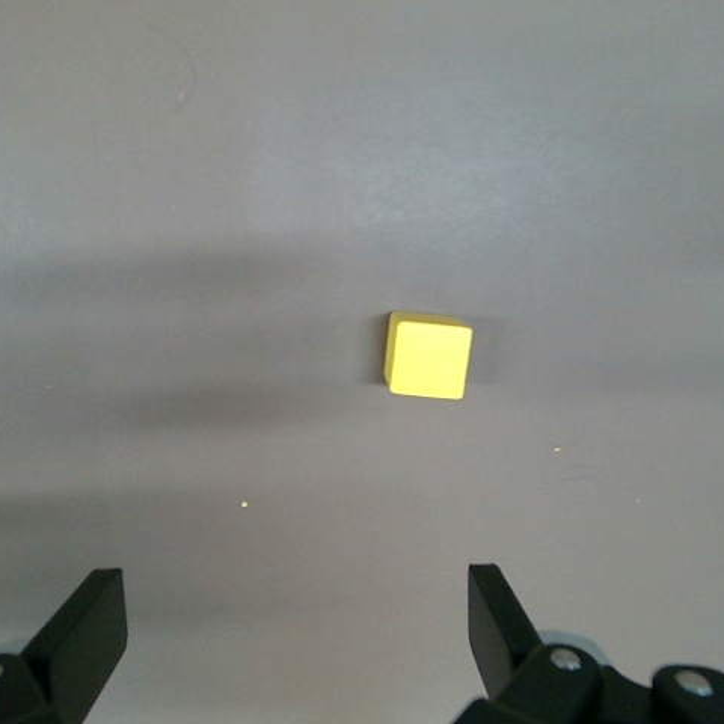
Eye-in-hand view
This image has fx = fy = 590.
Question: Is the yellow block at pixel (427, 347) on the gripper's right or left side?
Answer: Right, I think.

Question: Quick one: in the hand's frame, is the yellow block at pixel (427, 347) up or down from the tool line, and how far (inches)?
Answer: About 1.8 inches up.

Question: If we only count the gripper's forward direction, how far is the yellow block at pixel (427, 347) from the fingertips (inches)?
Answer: Approximately 8.8 inches.

